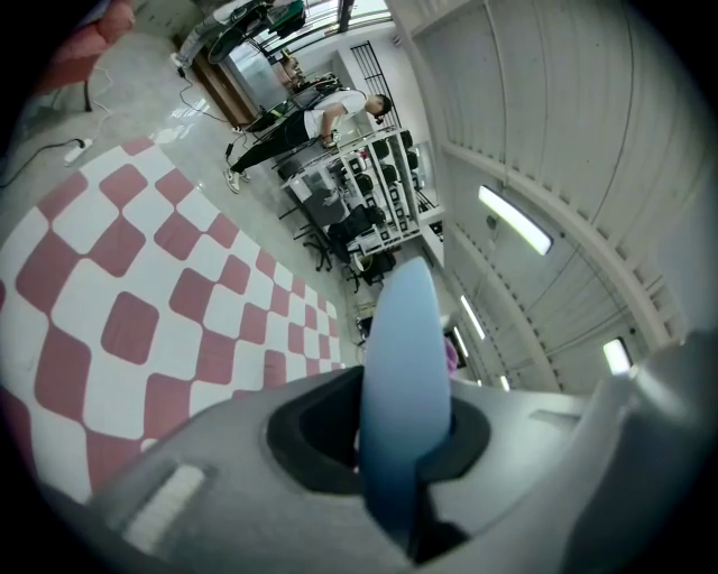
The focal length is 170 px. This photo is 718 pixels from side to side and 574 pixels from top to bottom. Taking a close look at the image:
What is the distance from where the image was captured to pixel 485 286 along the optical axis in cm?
352.6

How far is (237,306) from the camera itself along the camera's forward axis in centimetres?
30.0

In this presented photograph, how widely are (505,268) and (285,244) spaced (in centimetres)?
363.7

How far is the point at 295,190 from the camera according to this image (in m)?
2.22

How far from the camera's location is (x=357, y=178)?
2.49 meters

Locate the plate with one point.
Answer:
(403, 380)

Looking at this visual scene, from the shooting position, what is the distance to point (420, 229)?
141.77 inches

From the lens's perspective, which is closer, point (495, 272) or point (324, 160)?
point (324, 160)

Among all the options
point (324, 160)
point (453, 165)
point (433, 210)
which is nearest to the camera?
point (324, 160)

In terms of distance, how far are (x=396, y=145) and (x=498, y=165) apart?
1.50m

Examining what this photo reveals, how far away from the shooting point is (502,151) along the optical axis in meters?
1.51

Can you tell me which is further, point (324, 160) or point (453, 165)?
point (453, 165)

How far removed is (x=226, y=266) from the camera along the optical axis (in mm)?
300

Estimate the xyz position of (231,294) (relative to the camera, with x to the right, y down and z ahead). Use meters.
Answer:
(-0.285, 0.018, 0.296)

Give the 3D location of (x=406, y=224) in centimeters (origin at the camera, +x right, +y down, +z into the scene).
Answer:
(80.2, -127.8, 338.0)

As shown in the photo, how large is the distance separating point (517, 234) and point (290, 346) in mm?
3094

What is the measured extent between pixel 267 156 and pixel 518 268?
147.87 inches

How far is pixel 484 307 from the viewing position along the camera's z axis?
12.926ft
